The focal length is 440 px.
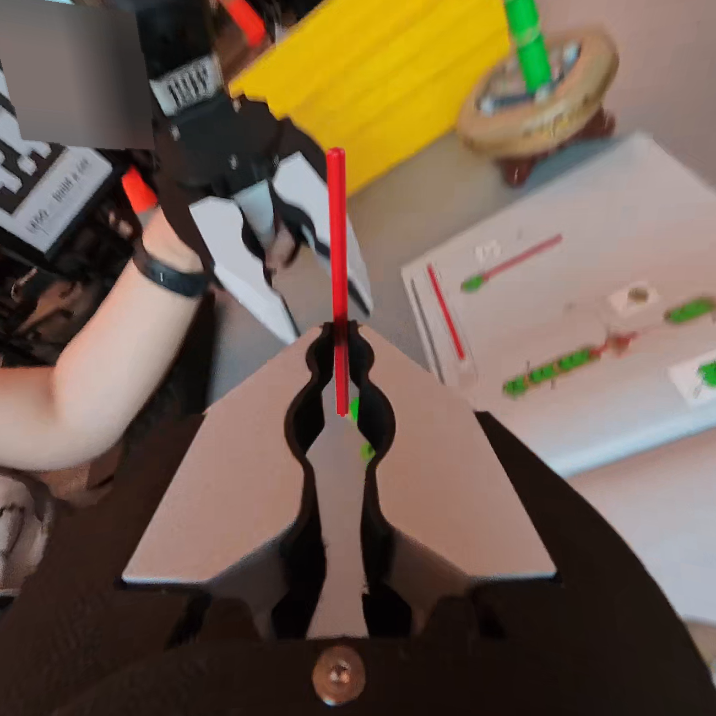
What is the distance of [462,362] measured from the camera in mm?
269

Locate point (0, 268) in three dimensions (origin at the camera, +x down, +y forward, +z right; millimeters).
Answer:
(-444, 2187, -1794)

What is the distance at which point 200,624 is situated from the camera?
0.192 ft

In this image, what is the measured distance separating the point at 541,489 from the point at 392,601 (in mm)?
174

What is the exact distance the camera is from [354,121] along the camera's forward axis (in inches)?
15.50

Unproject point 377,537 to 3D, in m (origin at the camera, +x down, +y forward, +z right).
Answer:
(0.029, 0.071, 0.003)

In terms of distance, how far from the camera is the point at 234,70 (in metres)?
4.377

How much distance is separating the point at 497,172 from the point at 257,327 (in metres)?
0.245

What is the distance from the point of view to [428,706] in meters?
0.047

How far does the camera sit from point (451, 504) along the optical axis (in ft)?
0.246

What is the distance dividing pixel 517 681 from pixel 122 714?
4.3 cm

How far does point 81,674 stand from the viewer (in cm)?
5.2

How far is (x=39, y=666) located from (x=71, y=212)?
2.992ft

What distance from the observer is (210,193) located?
261mm

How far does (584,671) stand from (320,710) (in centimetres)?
3.2

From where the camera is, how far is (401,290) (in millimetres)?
338

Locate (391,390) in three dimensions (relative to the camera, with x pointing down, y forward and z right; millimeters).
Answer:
(8, 102, 7)
